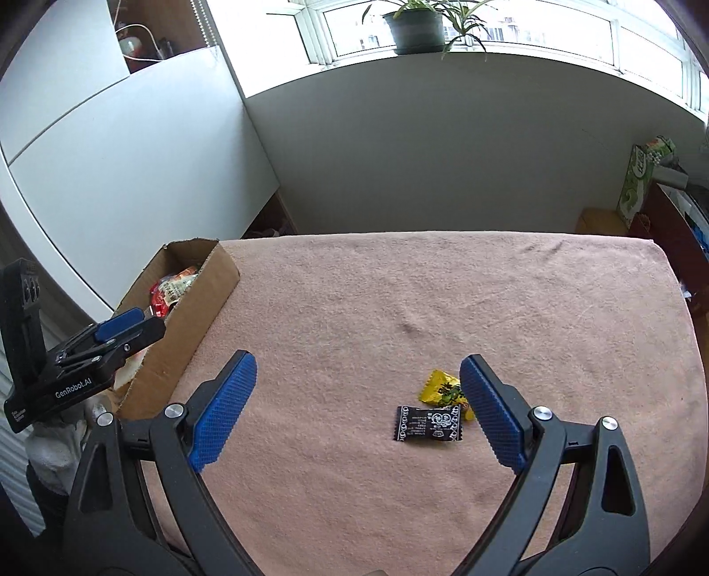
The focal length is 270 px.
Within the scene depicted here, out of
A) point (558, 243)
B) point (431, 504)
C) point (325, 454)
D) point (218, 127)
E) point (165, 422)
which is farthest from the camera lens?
point (218, 127)

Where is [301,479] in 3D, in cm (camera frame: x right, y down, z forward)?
(-4.3, 15.6, 16.8)

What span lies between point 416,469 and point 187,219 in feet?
2.01

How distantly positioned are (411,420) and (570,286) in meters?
0.20

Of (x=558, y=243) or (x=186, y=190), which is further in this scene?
(x=186, y=190)

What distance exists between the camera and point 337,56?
105.8 cm

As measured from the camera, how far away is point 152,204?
42.0 cm

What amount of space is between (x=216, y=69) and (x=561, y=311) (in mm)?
871

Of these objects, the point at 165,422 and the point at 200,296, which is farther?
the point at 200,296

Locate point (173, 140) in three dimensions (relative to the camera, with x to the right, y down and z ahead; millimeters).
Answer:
(-400, -304, 440)

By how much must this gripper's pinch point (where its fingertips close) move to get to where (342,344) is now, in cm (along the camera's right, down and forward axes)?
(-1.3, 2.4, 11.9)

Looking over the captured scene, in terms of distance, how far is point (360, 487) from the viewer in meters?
0.16

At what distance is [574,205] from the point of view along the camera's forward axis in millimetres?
608

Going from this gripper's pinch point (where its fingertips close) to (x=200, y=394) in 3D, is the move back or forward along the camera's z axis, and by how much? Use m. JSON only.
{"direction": "back", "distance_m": 0.053}

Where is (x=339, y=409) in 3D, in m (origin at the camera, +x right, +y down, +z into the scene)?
(-0.014, 0.107, 0.207)

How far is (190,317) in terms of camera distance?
27.2 cm

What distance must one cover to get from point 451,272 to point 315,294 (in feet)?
0.48

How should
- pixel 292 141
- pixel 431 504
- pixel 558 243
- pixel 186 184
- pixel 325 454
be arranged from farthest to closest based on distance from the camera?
pixel 292 141 > pixel 186 184 > pixel 558 243 > pixel 325 454 > pixel 431 504

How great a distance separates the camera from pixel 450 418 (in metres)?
0.17

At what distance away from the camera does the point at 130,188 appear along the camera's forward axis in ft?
1.19

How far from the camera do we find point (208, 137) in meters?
0.53

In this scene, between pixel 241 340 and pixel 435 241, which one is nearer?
pixel 241 340

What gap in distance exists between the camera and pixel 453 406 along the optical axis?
178mm

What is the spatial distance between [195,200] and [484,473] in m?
0.68

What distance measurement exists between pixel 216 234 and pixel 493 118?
2.432 feet

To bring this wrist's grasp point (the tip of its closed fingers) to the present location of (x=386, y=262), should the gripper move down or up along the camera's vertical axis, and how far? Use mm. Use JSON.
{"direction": "up", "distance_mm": 56}

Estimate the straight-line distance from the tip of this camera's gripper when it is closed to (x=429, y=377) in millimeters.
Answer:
101
